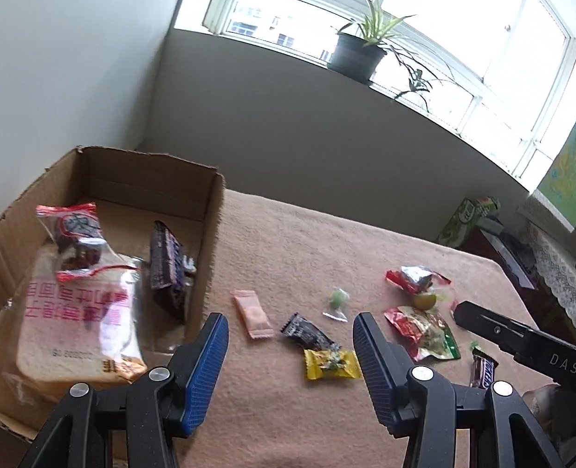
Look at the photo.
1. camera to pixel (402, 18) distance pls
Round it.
55 centimetres.
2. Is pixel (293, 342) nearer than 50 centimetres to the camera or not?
Yes.
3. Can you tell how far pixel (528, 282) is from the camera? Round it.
75 centimetres.
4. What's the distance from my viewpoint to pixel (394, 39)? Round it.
118 centimetres.
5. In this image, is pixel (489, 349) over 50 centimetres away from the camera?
No.
